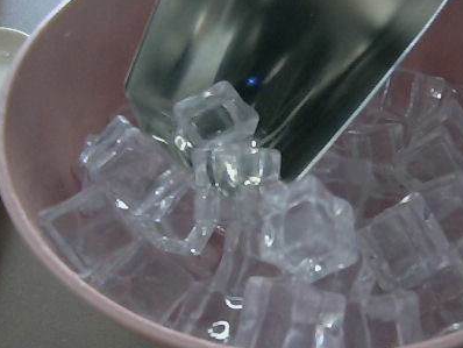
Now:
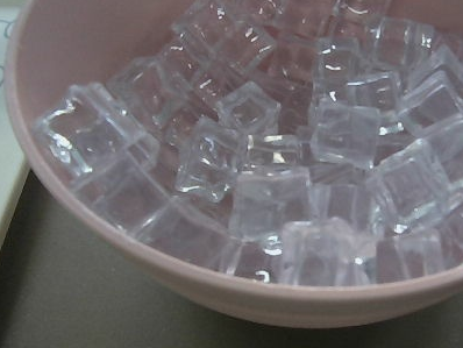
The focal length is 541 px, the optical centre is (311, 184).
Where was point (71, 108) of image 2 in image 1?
moved
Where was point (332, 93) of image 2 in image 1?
moved
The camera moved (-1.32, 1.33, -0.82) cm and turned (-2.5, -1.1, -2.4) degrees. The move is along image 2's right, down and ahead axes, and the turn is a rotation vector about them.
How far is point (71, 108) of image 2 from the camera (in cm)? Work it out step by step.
Match in image 1: it moved, so can't triangulate
Estimated depth ≈ 16.5 cm
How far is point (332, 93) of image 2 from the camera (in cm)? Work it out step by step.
Match in image 1: it moved, so can't triangulate
Estimated depth ≈ 24.0 cm
